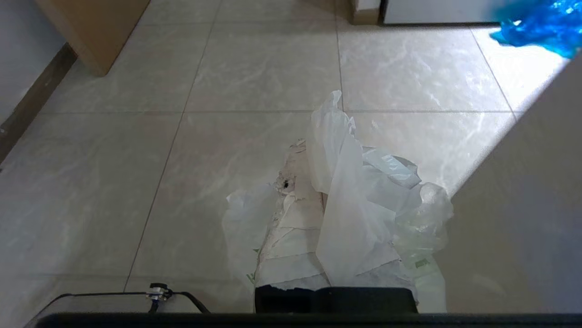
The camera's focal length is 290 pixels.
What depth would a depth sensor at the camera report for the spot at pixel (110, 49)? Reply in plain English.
I'd say 1.282 metres.
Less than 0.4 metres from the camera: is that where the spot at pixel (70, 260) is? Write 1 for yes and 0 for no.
0
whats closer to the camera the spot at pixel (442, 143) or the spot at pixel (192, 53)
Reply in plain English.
Should be the spot at pixel (442, 143).
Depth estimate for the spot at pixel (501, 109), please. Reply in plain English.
1.056 metres.
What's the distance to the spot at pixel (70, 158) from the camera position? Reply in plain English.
Roughly 1.023 metres.
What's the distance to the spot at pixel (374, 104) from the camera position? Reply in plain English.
I'd say 1.100 metres.
